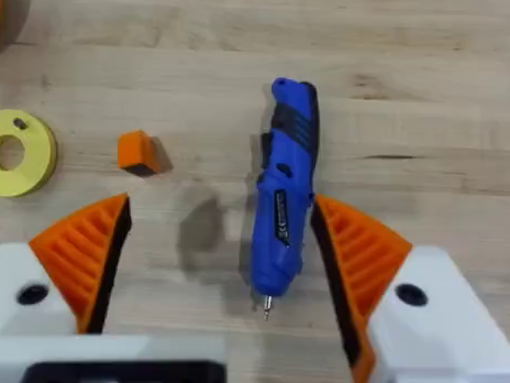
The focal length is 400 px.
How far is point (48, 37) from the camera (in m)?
0.43
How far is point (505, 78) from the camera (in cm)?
42.5
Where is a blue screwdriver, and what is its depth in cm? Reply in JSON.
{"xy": [289, 141], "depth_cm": 38.1}
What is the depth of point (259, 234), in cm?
37.6
